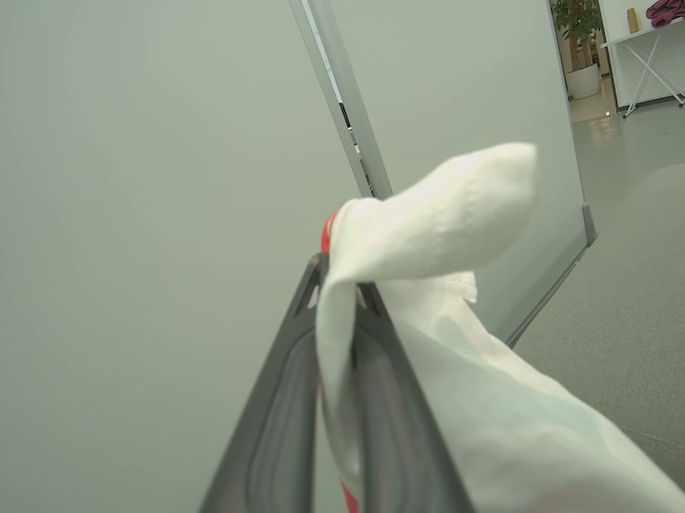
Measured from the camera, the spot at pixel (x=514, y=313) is 111.3 cm away.
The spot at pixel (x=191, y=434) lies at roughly 53.4 cm from the camera.
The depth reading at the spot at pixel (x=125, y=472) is 48.0 cm.
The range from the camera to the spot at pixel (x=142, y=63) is 45.2 cm.
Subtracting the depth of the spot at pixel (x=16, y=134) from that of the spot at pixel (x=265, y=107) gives 20.0 cm.
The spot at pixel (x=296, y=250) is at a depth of 63.3 cm.
